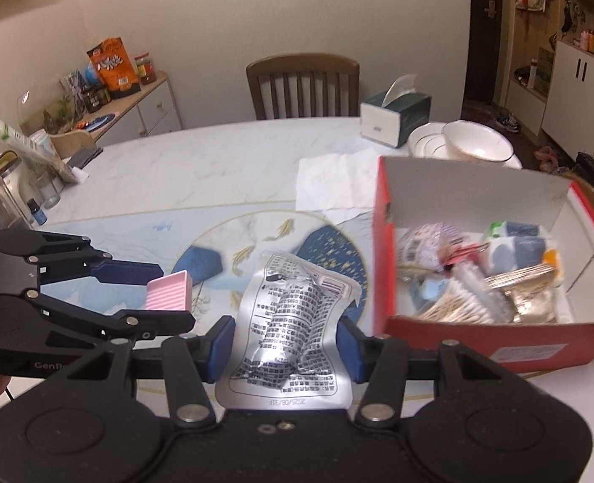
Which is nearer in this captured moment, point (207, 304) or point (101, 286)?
point (207, 304)

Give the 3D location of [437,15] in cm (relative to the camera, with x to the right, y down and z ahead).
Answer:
(56.2, -89.7, 90.8)

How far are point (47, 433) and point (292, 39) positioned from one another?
130.9 centimetres

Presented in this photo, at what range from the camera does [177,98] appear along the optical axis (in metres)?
1.23

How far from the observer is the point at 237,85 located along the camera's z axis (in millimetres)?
1193

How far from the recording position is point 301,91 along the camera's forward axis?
3.922ft

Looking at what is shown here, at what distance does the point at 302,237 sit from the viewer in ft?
1.34

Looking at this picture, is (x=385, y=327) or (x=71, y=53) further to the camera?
(x=71, y=53)

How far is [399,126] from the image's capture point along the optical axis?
512 mm

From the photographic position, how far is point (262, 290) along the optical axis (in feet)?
0.54

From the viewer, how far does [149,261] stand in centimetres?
40.3

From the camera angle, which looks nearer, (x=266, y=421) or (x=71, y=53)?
(x=266, y=421)

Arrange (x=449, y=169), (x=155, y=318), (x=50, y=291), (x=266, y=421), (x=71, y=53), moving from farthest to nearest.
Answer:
(x=71, y=53) > (x=50, y=291) > (x=449, y=169) > (x=155, y=318) > (x=266, y=421)

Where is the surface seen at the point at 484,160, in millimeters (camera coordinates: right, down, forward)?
(257, -112, 363)

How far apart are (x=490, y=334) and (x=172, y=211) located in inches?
18.21

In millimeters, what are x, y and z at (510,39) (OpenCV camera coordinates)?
(1953, -1843, 1900)

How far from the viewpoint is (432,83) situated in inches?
44.47

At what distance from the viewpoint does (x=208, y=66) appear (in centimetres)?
112.6

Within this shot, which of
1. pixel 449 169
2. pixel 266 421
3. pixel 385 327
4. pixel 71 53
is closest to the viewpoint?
pixel 266 421

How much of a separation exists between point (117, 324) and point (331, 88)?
1.23 metres

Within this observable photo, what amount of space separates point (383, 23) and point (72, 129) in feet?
4.04

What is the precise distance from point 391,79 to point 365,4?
33.9 centimetres

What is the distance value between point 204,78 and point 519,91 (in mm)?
2650
